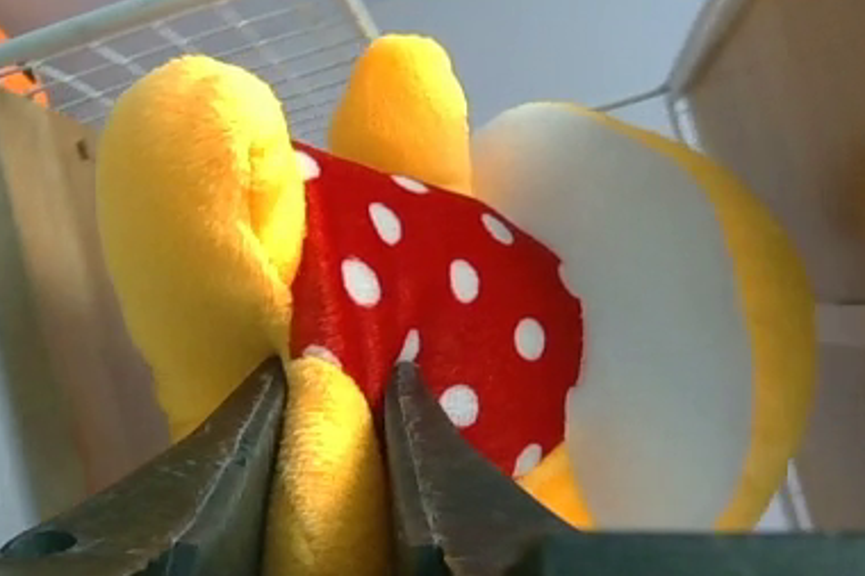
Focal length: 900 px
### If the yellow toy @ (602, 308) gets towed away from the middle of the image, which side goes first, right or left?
Right.

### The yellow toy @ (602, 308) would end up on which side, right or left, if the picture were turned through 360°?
Right.

